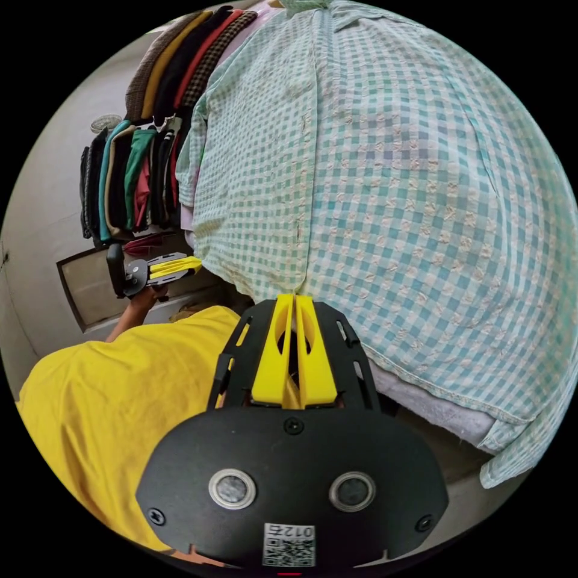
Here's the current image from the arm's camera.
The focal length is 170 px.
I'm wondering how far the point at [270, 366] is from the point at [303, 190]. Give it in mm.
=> 149
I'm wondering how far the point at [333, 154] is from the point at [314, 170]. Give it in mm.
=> 23
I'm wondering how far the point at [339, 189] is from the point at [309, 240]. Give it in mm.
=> 52
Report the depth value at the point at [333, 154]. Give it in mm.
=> 109
